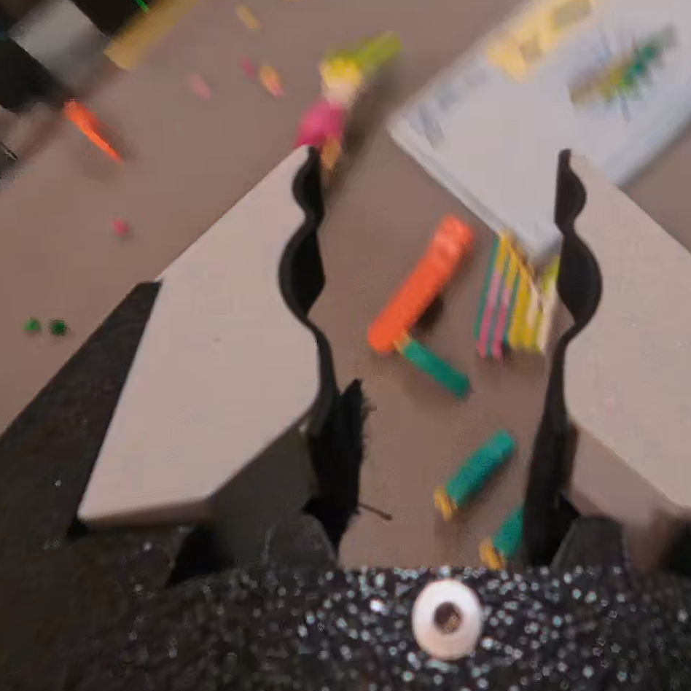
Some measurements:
- Give me the range from the camera to the open instruction booklet at pixel (559, 88).
[1] 283 mm [2] 151 mm
- [1] 283 mm
- Is pixel (668, 300) more in the foreground than the orange brick separator at pixel (421, 285)?
[1] Yes [2] No
- [1] Yes
- Can you tell how far pixel (464, 313) is from the camera?
[1] 273 mm [2] 141 mm [3] 37 mm [4] 73 mm
- [1] 273 mm
- Depth estimate for pixel (644, 4), please.
[1] 268 mm [2] 556 mm
- [1] 268 mm
- Pixel (125, 385) and pixel (442, 181): which one is nearer to the camera?
[1] pixel (442, 181) [2] pixel (125, 385)
- [2] pixel (125, 385)
- Less than 140 mm between the lens and pixel (587, 509)?
[1] Yes [2] No
- [1] Yes
- Range to pixel (528, 419)?
[1] 112 mm [2] 1167 mm [3] 245 mm [4] 535 mm
- [3] 245 mm
- From the orange brick separator at pixel (421, 285), how far is the open instruction booklet at pixel (559, 88)?
[1] 218 mm [2] 585 mm [3] 133 mm [4] 357 mm
- [3] 133 mm
